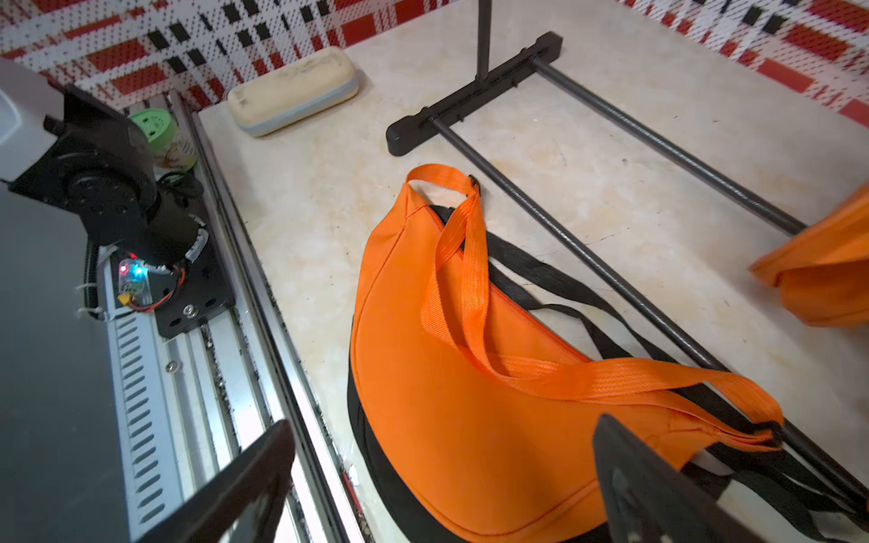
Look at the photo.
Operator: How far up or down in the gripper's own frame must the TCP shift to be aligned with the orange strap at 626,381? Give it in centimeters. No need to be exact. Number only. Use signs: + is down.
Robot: 8
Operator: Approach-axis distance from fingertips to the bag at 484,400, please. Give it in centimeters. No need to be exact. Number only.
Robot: 11
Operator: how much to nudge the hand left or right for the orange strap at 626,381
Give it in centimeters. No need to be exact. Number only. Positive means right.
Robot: 14
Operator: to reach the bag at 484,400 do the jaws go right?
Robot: yes
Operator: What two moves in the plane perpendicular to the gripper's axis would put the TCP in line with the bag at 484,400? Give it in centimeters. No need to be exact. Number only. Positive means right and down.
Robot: [4, 11]
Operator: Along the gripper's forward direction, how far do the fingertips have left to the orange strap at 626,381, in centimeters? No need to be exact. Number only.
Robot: 11
